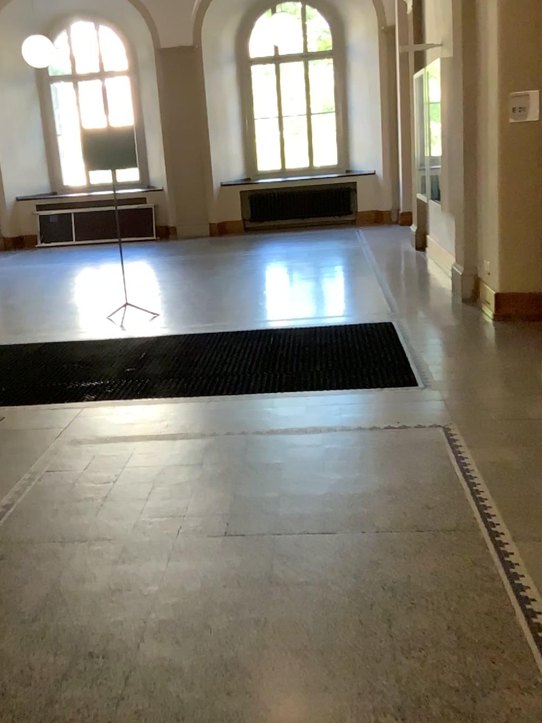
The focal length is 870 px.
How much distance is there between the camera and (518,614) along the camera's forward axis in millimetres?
2798

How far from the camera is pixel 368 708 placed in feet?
7.84

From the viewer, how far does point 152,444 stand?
15.0 ft

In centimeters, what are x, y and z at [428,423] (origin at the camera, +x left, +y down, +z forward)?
(-84, 33, 466)

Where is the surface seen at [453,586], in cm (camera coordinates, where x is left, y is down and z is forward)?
(-62, 77, 300)

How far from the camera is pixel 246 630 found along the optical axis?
2.80 m

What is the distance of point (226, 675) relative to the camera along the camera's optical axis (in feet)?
8.44

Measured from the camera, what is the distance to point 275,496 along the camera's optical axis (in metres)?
3.84

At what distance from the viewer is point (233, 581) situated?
123 inches

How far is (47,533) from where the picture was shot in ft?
11.8

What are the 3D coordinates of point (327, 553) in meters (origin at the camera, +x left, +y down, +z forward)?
(-0.21, 0.72, 3.28)

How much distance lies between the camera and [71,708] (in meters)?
2.45
